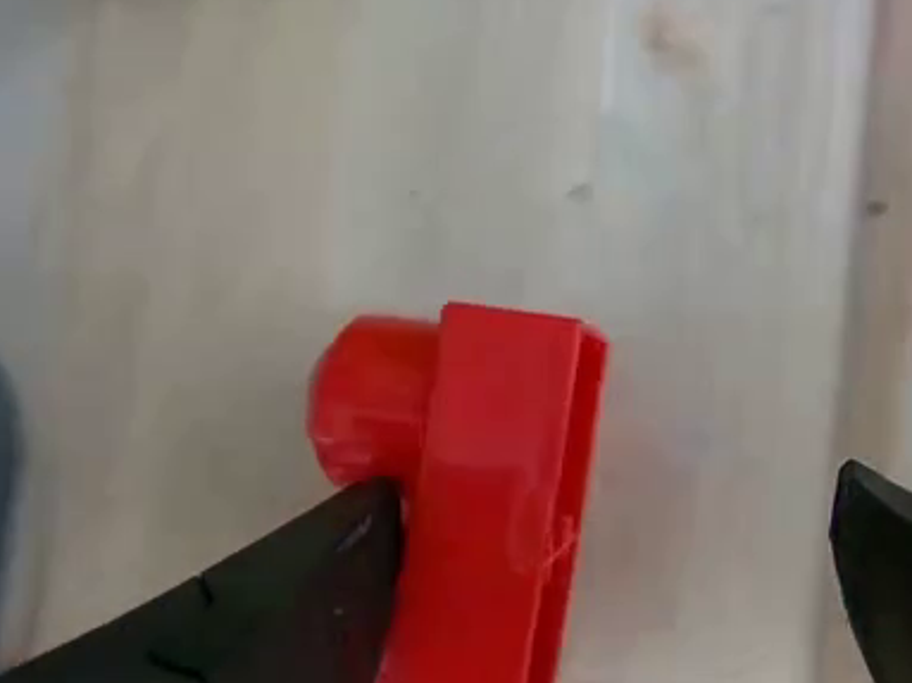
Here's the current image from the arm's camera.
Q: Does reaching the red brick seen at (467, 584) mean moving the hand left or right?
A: left
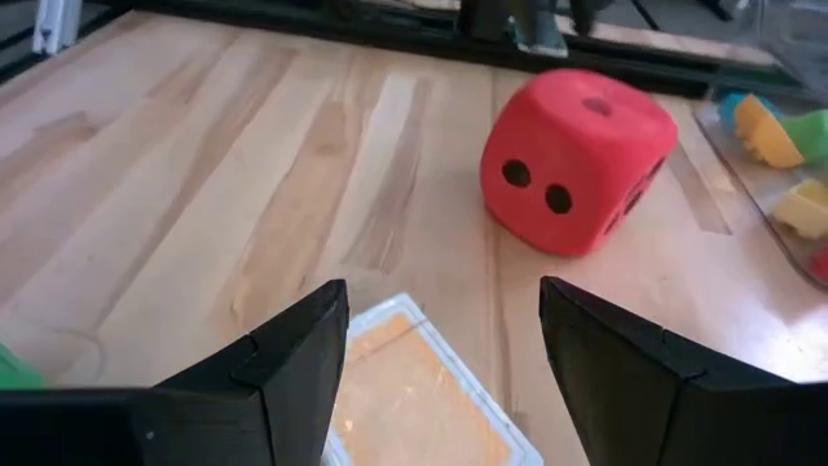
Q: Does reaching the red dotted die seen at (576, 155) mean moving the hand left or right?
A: right
